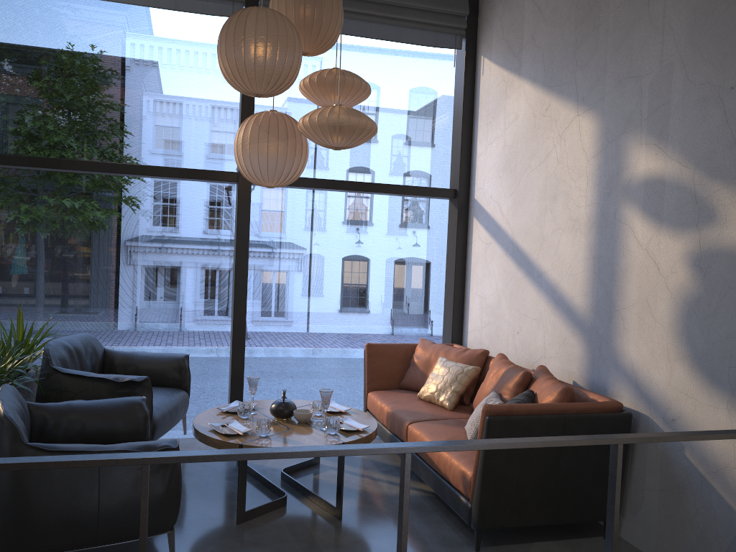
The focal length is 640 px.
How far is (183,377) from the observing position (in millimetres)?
4581

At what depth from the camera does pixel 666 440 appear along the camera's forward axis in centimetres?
221

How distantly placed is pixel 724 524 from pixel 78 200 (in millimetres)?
4499

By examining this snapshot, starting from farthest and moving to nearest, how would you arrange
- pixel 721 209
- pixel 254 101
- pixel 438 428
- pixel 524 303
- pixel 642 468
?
pixel 254 101 > pixel 524 303 > pixel 438 428 > pixel 642 468 > pixel 721 209

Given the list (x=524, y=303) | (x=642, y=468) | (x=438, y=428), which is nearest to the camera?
(x=642, y=468)

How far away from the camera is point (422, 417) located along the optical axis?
417cm

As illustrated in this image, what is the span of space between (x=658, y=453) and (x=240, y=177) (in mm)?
3371

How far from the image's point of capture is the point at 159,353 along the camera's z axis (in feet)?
15.3

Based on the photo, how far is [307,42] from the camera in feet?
12.7

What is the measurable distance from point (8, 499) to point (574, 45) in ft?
12.6

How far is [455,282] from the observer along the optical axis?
212 inches

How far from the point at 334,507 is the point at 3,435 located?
1.69m

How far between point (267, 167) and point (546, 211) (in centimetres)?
184

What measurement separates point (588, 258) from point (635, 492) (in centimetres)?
131

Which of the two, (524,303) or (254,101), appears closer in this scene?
(524,303)

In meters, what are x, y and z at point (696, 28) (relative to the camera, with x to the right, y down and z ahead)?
(1.55, -1.17, 3.00)

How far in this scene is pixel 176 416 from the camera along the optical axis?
4.22m

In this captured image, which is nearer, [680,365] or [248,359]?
[680,365]

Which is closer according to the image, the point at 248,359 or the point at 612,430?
the point at 612,430

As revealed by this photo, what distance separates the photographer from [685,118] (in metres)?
3.05

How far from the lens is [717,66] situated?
2.87m

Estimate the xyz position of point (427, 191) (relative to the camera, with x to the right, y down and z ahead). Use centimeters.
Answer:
(50, -71, 533)

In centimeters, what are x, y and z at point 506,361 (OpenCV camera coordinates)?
(91, 56, 418)
